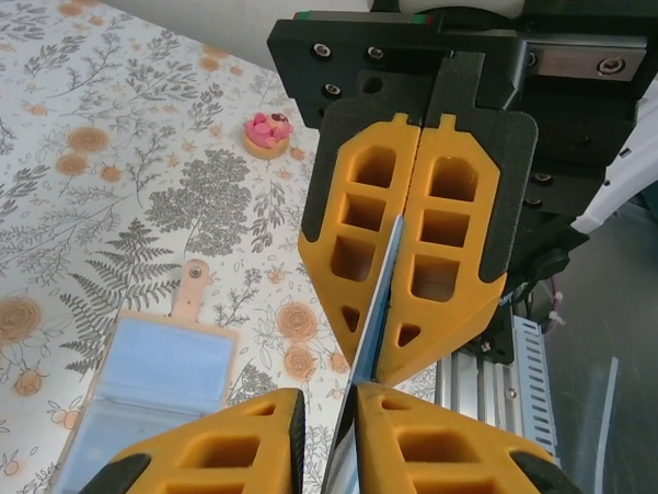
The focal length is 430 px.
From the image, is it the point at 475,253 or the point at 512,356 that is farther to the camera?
the point at 512,356

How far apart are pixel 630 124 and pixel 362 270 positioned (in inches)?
3.24

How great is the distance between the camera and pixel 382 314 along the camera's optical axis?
0.341 ft

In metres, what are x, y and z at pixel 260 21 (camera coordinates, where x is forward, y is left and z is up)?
(0.694, 0.112, 0.367)

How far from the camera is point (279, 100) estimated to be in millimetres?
609

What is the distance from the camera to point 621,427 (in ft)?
1.520

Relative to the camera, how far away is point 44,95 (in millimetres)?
481

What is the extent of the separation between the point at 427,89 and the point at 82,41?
2.005ft

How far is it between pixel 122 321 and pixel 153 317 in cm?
2.7

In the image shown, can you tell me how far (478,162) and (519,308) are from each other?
1.557ft

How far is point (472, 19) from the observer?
0.116m

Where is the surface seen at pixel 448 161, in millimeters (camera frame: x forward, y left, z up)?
(104, -29, 21)

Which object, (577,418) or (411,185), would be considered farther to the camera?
(577,418)

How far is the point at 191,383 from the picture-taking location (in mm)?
337

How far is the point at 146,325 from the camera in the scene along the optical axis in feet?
1.160

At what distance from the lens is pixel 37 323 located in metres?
0.342

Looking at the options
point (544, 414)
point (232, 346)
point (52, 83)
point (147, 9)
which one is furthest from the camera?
point (147, 9)
